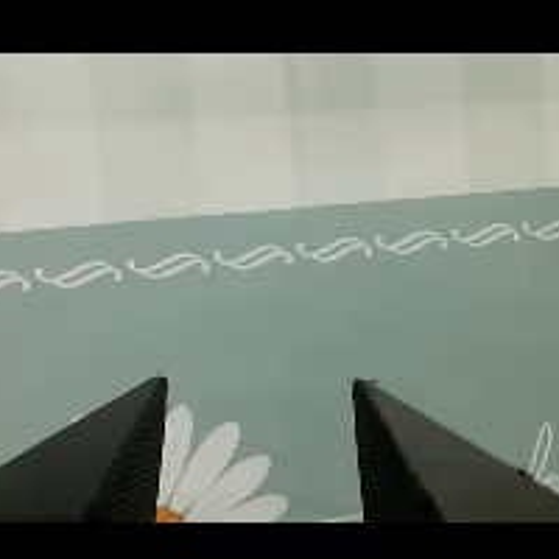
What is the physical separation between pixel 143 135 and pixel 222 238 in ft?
0.17

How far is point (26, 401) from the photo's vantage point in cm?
25.6

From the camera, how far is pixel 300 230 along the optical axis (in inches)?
11.03

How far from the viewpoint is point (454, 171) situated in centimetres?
29.5

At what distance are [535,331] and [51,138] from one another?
22.3cm

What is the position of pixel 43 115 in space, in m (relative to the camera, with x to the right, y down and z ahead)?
(-0.090, -0.062, 0.257)

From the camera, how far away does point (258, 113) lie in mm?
275

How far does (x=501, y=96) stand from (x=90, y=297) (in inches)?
7.74

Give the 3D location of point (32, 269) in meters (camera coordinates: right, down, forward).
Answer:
(-0.095, -0.004, 0.256)

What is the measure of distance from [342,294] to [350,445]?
0.213 ft

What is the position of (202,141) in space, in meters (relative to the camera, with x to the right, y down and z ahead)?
(-0.031, -0.055, 0.270)

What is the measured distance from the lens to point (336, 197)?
0.930ft

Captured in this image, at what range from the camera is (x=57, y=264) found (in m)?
0.26

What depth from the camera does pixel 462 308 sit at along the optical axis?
0.977 ft

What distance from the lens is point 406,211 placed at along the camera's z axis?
29.1 centimetres

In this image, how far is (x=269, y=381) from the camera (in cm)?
27.8

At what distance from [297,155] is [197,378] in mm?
101

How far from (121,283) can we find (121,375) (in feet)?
0.12
